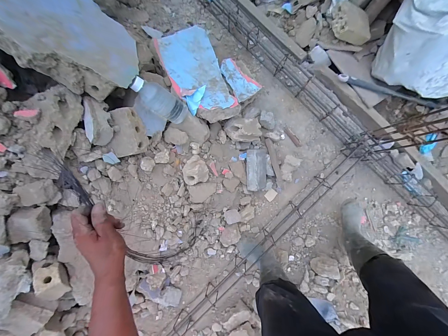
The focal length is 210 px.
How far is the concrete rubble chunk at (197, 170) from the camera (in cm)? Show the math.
Edge pixels: (195, 155), (195, 184)
Real size ≈ 13.2 cm
Size in pixels = 184 - 155 = 29 px
Distance = focal length * real size / size in pixels = 210 * 13.2 / 29 = 95.6 cm
